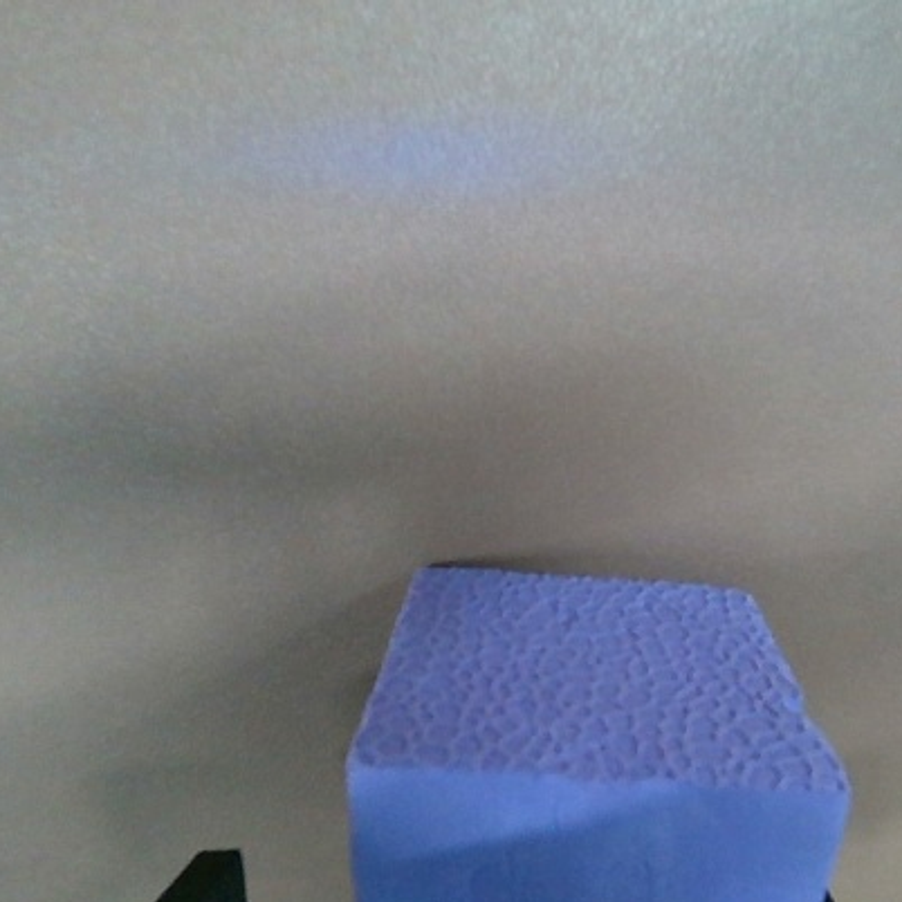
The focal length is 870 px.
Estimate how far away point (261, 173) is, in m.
0.13
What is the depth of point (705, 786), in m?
0.10
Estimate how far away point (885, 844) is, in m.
0.18
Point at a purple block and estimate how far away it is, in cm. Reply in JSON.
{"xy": [602, 696], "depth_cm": 11.8}
